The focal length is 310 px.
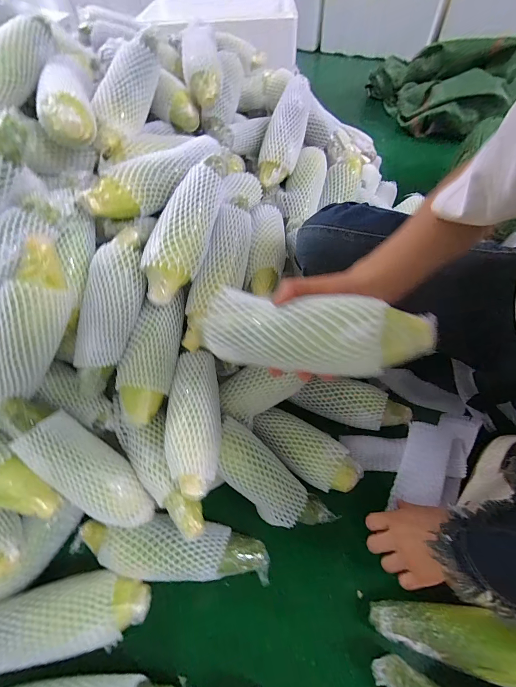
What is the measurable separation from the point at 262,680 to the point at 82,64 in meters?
0.964

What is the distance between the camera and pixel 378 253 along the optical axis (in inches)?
13.30

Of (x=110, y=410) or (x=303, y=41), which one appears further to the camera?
(x=303, y=41)

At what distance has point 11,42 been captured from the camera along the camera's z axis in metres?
0.463

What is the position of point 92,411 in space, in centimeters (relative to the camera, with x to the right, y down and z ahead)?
(-23.0, 9.5, 42.6)

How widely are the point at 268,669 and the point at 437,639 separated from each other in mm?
205

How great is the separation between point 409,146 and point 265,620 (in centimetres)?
143.6

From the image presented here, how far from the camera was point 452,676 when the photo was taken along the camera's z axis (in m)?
0.348

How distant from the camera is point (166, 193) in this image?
1.548 ft

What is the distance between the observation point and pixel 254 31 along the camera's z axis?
1.124 meters

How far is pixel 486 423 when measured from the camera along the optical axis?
0.519 m

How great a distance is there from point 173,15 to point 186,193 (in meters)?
1.309

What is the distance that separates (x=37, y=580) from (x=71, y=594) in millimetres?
79

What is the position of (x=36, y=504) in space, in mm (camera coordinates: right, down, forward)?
(-266, 193, 369)

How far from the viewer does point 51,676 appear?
0.361 m

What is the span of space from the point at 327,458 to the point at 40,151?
2.045 ft

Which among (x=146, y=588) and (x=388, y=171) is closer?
(x=146, y=588)

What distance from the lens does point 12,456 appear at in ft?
1.225

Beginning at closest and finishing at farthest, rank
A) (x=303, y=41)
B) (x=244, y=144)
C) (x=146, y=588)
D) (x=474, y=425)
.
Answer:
(x=146, y=588)
(x=474, y=425)
(x=244, y=144)
(x=303, y=41)

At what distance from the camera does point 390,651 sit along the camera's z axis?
378 millimetres

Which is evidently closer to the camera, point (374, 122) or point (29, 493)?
point (29, 493)

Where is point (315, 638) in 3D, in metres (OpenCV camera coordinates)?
(0.074, 0.383, 0.399)

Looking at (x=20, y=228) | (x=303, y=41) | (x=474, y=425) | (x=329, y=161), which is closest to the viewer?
(x=20, y=228)
